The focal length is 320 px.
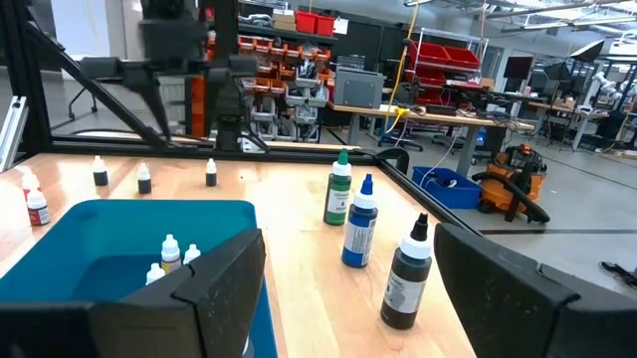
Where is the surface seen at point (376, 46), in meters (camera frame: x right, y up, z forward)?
(0.622, 1.465, 3.487)

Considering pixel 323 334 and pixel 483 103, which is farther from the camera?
pixel 483 103

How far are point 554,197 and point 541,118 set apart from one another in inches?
78.99

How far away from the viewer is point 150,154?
0.675 metres

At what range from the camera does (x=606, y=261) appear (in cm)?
214.0

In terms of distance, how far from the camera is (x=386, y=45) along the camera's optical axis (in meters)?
3.499

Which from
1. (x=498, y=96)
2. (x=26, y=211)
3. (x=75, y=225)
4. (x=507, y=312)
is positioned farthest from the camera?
(x=498, y=96)

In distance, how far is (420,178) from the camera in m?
2.750

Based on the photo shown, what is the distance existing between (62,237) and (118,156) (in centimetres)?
39.6

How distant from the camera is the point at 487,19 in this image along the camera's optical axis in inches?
176.38

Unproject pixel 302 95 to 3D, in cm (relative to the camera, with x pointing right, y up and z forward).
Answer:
(-11.7, 57.5, 217.6)

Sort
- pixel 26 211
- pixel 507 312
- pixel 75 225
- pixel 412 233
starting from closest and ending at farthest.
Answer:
pixel 507 312
pixel 412 233
pixel 75 225
pixel 26 211

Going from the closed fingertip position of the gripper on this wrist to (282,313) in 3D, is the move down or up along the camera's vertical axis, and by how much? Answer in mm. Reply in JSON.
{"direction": "down", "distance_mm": 112}

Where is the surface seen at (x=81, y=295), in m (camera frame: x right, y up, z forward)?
(-0.229, -0.110, 0.307)

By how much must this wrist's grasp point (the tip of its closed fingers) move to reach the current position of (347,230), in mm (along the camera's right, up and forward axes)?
(25, -42, 291)

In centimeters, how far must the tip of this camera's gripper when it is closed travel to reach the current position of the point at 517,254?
4.9

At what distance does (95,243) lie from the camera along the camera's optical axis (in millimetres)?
357

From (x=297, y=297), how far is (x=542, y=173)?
9.027ft

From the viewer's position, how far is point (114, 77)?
1.096 ft

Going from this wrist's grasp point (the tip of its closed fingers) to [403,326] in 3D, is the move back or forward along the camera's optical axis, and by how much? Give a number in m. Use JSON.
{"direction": "forward", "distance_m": 0.205}

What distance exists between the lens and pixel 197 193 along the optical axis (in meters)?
0.544

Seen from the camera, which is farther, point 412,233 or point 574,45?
point 574,45

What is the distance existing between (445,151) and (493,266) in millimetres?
3952

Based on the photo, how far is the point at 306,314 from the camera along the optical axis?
32.1 cm

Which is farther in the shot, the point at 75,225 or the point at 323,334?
the point at 75,225

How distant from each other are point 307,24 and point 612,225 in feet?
9.791

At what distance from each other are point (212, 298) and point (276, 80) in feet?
7.269
